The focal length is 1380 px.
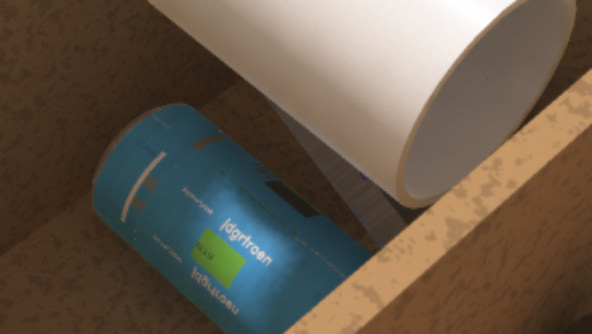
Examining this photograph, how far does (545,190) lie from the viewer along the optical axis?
284mm

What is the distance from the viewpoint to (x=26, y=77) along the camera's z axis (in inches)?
18.07

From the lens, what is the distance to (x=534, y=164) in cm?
27.3

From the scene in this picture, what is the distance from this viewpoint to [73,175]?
1.697 ft

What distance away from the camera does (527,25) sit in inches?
14.33

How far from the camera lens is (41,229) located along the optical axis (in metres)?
0.521

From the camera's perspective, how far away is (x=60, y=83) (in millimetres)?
476
